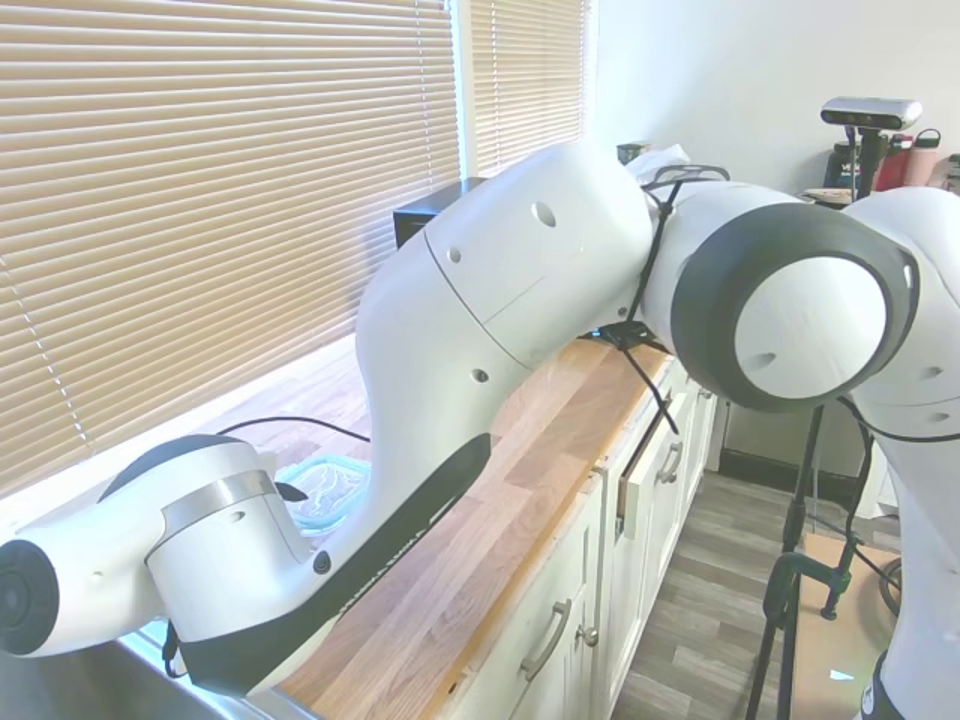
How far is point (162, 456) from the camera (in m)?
0.41
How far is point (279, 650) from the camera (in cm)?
37.1
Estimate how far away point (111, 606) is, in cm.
38.9
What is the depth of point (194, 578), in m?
0.38
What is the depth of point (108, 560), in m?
0.38
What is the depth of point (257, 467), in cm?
43.6
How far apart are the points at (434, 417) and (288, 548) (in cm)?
17.2
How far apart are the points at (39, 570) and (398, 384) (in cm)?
25.8
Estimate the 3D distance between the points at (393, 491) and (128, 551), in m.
0.19
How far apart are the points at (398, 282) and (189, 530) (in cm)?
22.4
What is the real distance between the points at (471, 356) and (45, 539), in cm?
29.9
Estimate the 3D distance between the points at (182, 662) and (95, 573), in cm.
20.9
